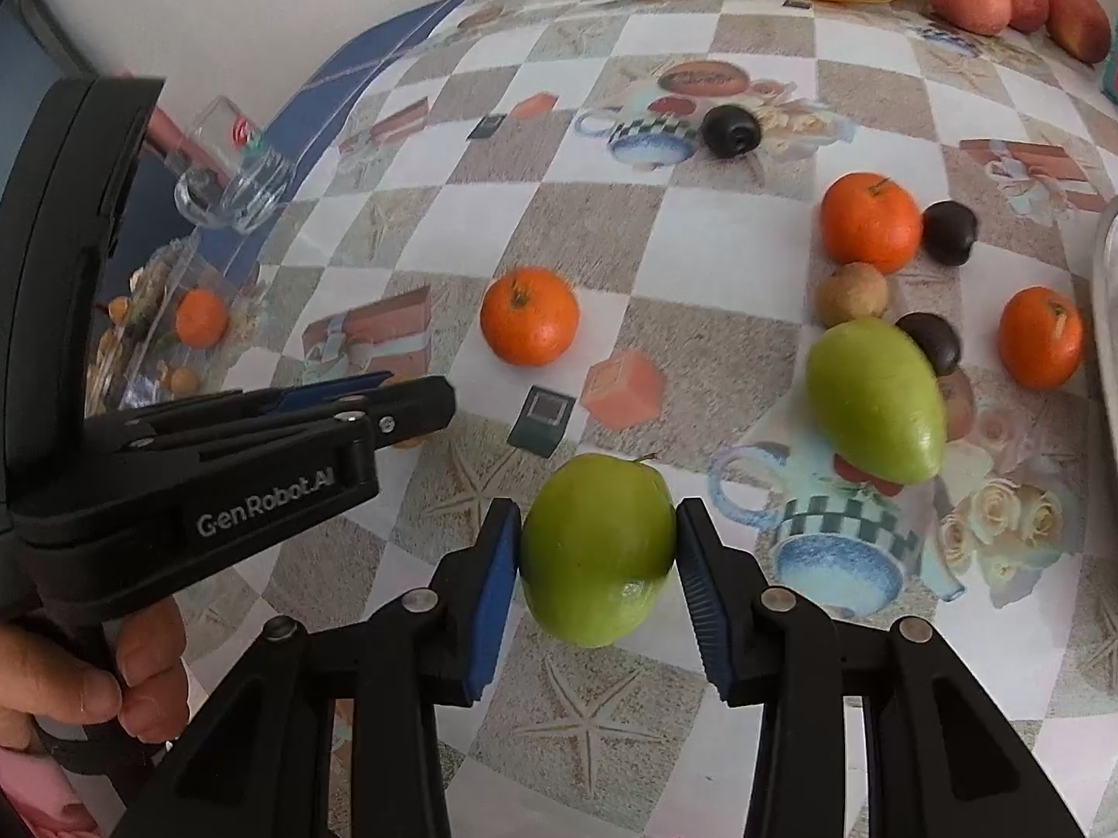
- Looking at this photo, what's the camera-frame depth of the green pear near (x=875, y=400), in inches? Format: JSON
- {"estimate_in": 4.3}
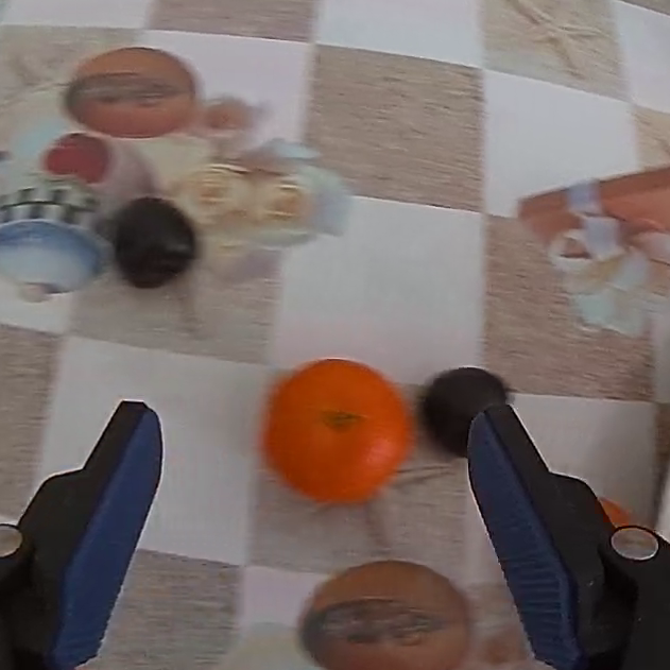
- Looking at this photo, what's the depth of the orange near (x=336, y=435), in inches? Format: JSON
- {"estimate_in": 6.2}
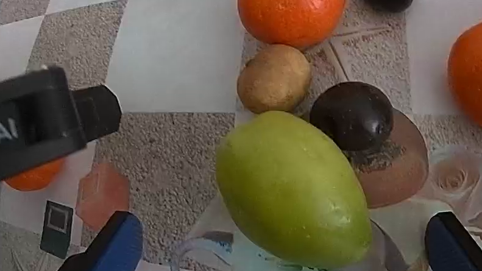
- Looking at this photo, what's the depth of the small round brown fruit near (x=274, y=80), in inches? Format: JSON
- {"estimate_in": 4.8}
